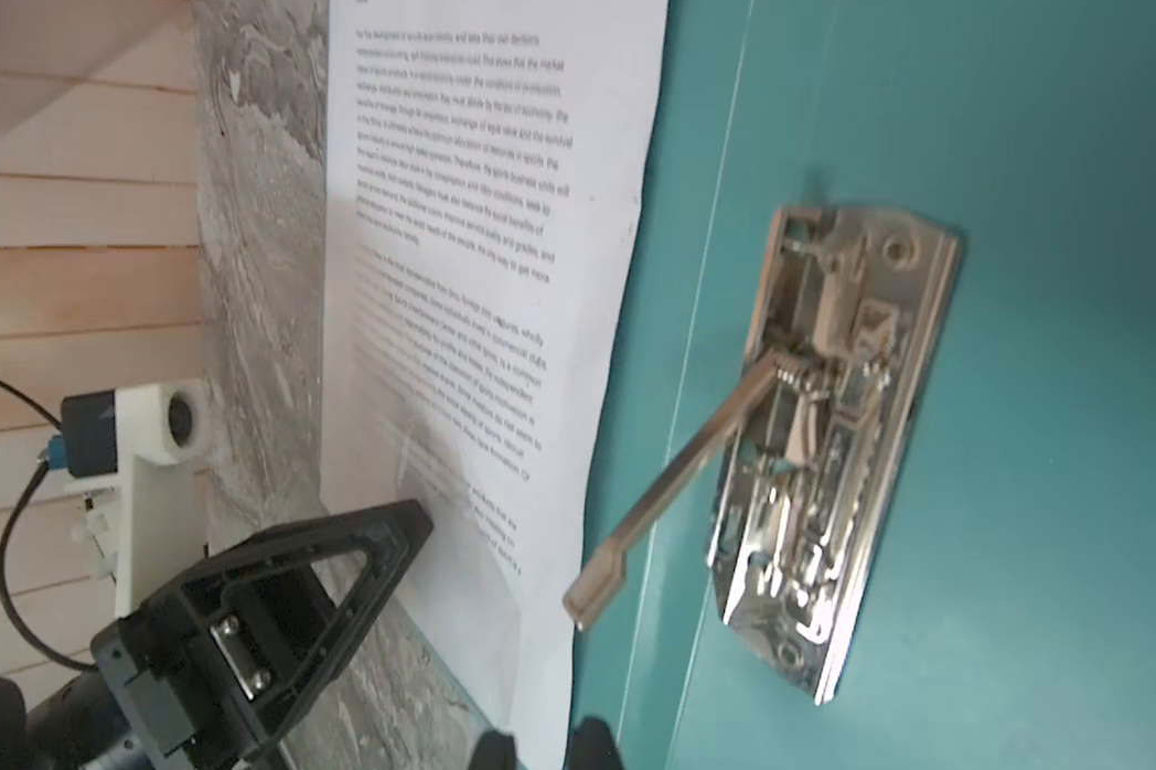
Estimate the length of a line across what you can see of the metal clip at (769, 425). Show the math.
Actual span ≈ 8.9 cm
Opposite edges: (716, 594), (839, 209)
Span in pixels = √((839 - 716)² + (594 - 209)²) = 404 px
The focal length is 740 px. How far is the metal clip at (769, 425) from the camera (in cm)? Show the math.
Depth = focal length × actual span / span in pixels = 740 × 8.9 / 404 = 16.3 cm
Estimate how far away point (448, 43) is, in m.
0.26
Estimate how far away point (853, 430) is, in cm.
14.9
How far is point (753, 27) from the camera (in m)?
0.16
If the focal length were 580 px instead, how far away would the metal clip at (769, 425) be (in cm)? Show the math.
Depth = focal length × actual span / span in pixels = 580 × 8.9 / 404 = 12.8 cm
